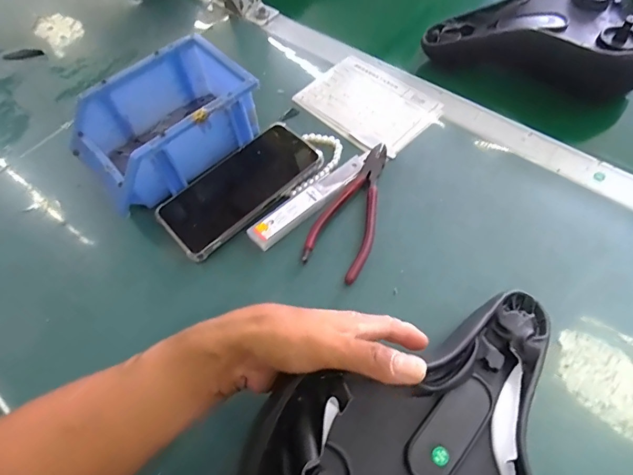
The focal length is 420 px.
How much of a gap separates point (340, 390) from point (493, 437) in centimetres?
10.1

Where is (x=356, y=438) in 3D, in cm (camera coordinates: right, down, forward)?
(2.4, 12.2, 25.6)

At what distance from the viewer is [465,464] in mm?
256

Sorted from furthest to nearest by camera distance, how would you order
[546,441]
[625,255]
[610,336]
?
[625,255]
[610,336]
[546,441]

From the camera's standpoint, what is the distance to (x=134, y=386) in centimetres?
25.1

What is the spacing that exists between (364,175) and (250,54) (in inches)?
12.12

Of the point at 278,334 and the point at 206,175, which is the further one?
the point at 206,175

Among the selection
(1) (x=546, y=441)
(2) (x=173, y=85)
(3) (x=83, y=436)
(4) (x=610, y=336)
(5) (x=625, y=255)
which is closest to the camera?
(3) (x=83, y=436)

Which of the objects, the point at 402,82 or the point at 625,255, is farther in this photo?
the point at 402,82

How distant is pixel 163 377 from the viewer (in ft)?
0.83

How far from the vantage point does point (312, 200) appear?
416 mm

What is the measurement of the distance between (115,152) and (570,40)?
20.82 inches

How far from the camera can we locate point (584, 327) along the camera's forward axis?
0.35 meters

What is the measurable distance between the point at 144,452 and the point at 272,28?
0.55 m

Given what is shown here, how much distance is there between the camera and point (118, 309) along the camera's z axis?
0.42 metres

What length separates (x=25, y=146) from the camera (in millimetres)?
503

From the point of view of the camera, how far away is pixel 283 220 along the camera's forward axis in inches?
15.91

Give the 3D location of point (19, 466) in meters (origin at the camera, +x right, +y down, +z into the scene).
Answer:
(-0.163, 0.126, 0.231)

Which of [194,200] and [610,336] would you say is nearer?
[610,336]

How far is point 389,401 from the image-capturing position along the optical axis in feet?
0.87

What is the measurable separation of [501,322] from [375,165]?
20.3cm

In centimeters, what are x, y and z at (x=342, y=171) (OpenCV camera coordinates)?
(2.7, -7.0, 44.0)

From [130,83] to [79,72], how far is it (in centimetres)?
18.5
